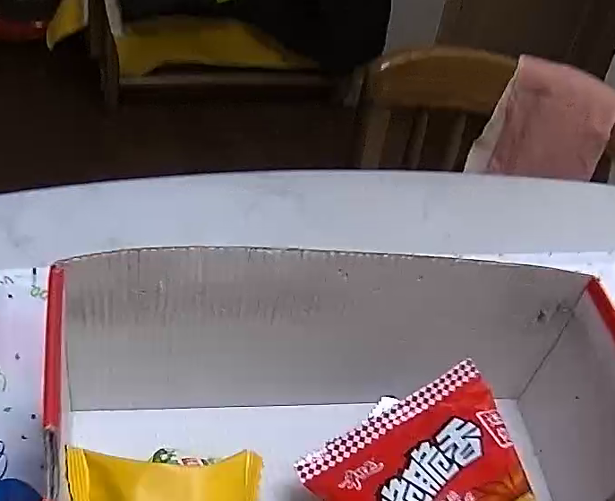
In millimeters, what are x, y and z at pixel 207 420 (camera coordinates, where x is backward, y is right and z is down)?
(-349, -53, 91)

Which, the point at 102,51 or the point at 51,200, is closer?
the point at 51,200

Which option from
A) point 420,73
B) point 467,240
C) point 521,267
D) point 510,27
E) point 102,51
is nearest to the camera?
point 521,267

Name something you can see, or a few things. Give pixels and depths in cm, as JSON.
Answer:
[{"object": "white table", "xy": [267, 210], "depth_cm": 50.5}, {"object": "red snack bag", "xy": [437, 488], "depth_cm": 28.2}]

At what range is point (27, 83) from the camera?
2.03 metres

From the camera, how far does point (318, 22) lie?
1.89m

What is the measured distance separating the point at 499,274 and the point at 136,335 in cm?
18.5

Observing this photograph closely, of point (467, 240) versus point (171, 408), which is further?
point (467, 240)

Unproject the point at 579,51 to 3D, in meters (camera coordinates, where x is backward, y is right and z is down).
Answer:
(-2.551, 1.145, -0.858)

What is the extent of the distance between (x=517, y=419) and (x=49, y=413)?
0.29 meters

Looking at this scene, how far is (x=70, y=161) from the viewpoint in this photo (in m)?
1.72

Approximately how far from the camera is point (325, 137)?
79.26 inches

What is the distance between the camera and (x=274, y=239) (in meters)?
0.48

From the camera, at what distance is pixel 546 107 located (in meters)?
0.81

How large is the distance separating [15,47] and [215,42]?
0.86 m

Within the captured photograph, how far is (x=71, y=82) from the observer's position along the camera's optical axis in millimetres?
2054

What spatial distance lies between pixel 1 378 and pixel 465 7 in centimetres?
222.5

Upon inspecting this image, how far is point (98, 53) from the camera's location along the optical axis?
6.229ft
